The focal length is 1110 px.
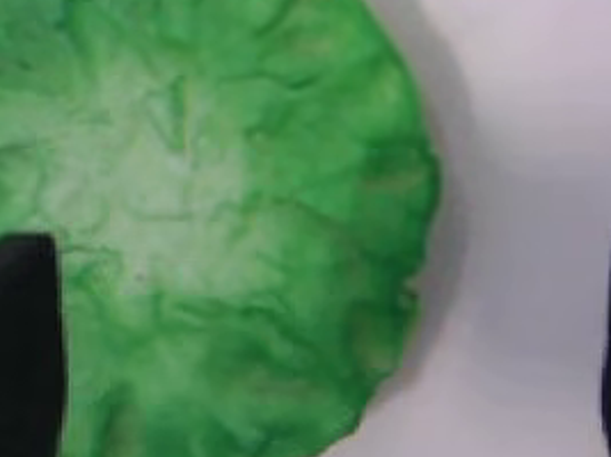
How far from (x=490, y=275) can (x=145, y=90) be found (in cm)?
7.4

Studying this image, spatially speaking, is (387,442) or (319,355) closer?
(319,355)

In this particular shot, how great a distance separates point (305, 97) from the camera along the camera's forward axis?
19.9 cm

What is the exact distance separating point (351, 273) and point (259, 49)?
0.143ft

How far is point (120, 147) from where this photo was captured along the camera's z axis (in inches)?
8.39

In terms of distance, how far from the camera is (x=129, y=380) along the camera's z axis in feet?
0.71

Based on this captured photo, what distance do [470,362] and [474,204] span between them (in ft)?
0.10

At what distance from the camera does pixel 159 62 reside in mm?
206

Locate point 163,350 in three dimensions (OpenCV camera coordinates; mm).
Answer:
(-27, 23, 216)

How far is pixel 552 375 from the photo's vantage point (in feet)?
0.71

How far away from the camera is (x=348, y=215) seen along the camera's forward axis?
20.2 centimetres

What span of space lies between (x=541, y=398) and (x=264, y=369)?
5.3cm

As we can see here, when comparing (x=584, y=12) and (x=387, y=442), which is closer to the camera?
(x=584, y=12)

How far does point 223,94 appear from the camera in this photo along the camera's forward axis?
204 millimetres

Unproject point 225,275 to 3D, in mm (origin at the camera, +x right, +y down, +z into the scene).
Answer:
(-15, 9, 211)

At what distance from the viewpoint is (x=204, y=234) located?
0.693 ft

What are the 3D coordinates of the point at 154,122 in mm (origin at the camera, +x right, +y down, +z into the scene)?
(-28, -20, 210)

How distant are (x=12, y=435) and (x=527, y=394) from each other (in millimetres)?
130

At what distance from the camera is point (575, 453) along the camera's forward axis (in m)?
0.22
